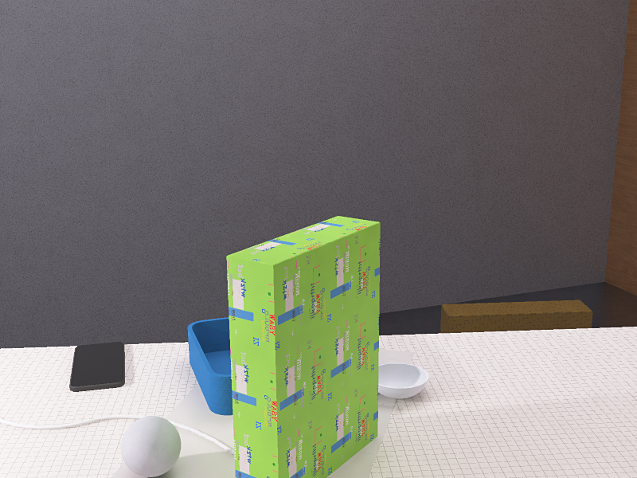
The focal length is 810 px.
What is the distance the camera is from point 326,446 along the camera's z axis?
2.927ft

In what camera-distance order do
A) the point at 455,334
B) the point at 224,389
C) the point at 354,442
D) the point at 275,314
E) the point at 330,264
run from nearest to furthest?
the point at 275,314 < the point at 330,264 < the point at 354,442 < the point at 224,389 < the point at 455,334

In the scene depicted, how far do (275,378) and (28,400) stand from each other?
1.553ft

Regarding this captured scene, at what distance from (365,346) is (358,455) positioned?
131mm

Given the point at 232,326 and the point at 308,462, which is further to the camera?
the point at 308,462

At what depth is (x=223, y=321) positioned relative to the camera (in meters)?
1.236

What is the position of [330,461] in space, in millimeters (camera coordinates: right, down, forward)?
(13, 250, 904)

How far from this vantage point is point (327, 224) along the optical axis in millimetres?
914

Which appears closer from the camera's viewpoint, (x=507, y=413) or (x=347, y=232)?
(x=347, y=232)

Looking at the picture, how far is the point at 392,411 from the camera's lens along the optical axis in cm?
105.7

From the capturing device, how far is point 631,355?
1.225m

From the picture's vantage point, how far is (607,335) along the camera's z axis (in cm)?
130.3

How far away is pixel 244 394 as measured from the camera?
0.823 m

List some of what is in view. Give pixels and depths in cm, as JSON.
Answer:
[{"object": "bowl", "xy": [400, 379], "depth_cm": 113.3}, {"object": "ball", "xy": [150, 446], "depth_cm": 87.7}, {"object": "box", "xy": [305, 349], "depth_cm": 83.0}]

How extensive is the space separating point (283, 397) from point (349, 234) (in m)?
0.188

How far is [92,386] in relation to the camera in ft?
3.685

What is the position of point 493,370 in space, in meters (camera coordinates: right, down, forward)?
(0.256, 0.192, 1.179)

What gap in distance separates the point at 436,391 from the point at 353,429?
214 mm
